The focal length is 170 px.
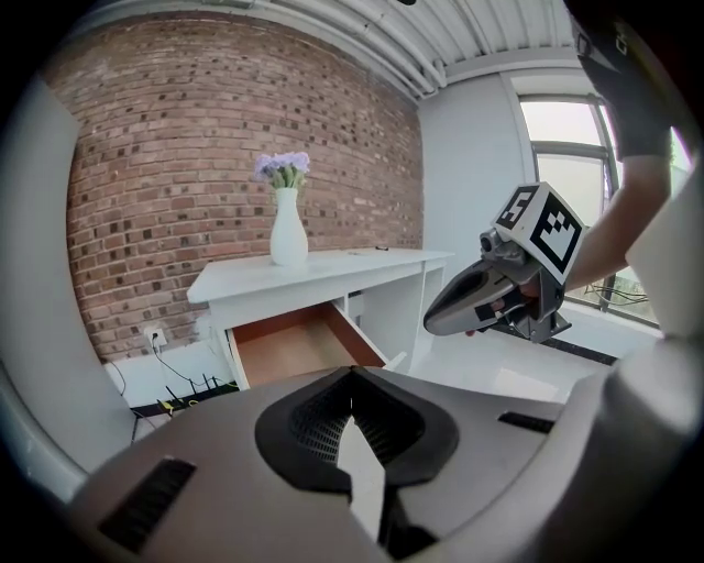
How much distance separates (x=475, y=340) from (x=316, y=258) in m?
1.571

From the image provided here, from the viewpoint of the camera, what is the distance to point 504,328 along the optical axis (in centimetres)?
132.2

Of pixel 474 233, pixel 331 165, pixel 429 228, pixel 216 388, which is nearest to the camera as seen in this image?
pixel 216 388

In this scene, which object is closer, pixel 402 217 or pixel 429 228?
pixel 402 217

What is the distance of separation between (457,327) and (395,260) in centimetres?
43.6

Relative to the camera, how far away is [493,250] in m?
0.159

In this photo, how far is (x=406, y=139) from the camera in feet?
4.506

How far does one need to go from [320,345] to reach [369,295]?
70.9 cm

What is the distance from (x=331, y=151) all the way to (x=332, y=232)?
0.555 meters

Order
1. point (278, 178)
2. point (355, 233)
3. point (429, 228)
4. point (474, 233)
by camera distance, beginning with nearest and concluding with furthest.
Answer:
1. point (278, 178)
2. point (355, 233)
3. point (474, 233)
4. point (429, 228)

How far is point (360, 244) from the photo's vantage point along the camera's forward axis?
4.080 ft

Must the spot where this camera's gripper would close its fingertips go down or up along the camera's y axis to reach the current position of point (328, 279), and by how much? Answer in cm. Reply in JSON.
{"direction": "up", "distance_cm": 5.8}

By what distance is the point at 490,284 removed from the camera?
142 mm

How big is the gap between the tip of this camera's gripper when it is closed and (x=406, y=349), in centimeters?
96.7

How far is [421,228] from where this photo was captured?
1.810 m

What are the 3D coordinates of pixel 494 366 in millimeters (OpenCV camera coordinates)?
(1056, 634, 931)

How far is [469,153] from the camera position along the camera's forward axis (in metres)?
1.245

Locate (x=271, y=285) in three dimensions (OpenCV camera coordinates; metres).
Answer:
(-0.135, 0.006, 0.263)

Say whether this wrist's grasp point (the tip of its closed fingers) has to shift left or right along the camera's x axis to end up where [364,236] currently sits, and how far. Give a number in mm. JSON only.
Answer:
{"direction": "right", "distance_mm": 90}

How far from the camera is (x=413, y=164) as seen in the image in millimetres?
1507

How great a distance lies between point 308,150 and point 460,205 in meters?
1.531

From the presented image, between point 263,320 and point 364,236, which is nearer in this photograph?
point 263,320

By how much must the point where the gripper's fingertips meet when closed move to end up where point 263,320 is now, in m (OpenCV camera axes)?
(-0.263, 0.060, 0.332)

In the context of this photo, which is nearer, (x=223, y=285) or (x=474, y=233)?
(x=223, y=285)

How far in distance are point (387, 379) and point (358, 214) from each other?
122.0 cm

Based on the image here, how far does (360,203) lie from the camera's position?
1.171 meters

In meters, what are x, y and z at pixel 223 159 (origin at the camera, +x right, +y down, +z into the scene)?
(-0.618, -0.589, 0.577)
